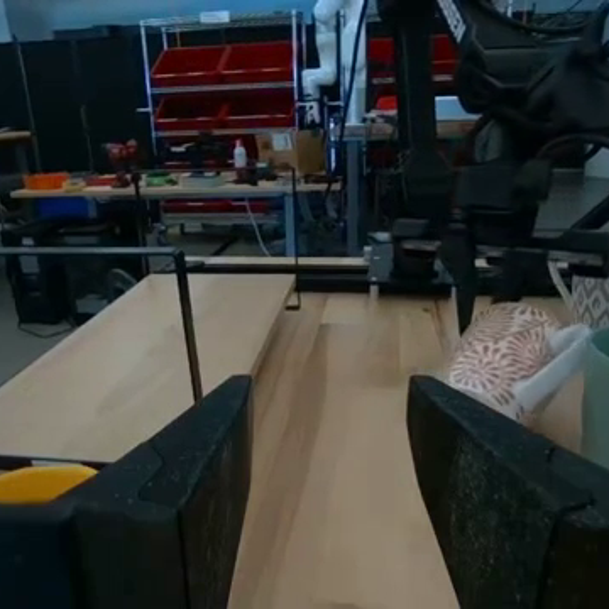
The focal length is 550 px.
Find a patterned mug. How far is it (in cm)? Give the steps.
Location: (516, 357)
Opposite edges: (468, 332), (566, 381)
Span in the image = √((566 - 468)² + (381 - 332)²) = 110 px
Real span ≈ 7.4 cm
Distance = focal length × real span / span in the image = 550 × 7.4 / 110 = 37.0 cm
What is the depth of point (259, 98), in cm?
367.6
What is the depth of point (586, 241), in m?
0.42
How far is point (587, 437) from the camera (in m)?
0.37
